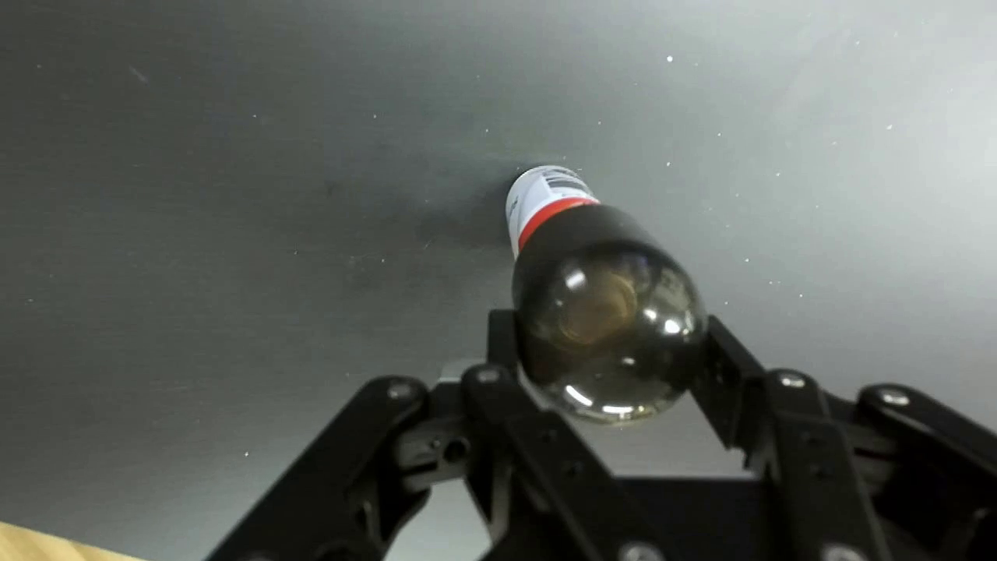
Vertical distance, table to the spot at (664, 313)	8.5 inches
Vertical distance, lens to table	13.7 inches
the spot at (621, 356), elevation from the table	8.7 inches
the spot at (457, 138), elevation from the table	0.0 inches
